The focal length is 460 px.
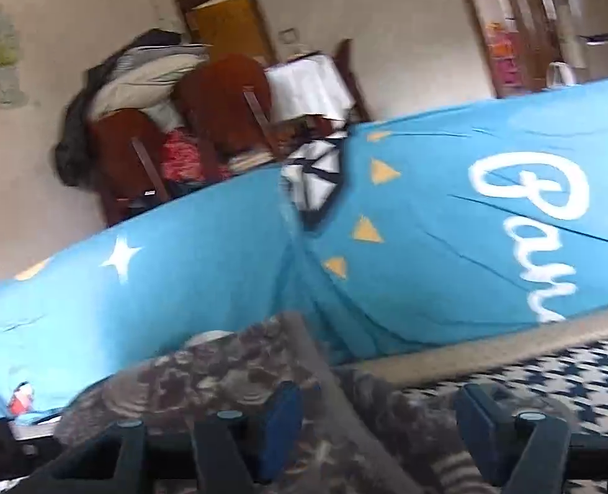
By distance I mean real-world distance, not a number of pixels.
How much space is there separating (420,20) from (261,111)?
2662mm

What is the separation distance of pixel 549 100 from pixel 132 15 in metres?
2.632

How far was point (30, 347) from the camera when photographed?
545 mm

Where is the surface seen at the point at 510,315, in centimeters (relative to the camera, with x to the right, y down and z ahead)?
(16.4, 5.4, 34.1)

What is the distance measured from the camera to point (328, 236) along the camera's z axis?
387 millimetres

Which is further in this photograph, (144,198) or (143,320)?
(144,198)

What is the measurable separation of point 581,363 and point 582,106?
0.208 metres

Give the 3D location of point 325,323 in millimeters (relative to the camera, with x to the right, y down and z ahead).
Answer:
(18, 65, 392)

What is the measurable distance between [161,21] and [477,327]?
292.5 centimetres

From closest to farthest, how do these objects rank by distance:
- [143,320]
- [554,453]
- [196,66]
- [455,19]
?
[554,453], [143,320], [196,66], [455,19]

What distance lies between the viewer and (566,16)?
7.155 ft

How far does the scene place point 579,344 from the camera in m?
0.258

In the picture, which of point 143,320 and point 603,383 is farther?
point 143,320

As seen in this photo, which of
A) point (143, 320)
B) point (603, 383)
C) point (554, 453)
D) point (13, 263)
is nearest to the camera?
point (554, 453)

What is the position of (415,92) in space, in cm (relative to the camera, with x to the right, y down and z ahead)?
(91.2, -133.9, 372.9)

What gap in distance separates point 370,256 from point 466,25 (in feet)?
12.606

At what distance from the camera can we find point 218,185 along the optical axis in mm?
421

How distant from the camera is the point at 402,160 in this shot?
1.189 feet

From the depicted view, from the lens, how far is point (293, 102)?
1816mm

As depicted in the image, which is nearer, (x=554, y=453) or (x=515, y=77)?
(x=554, y=453)

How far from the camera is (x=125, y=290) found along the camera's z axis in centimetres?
46.8

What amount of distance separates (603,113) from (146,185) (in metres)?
1.633

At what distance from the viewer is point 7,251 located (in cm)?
130.8
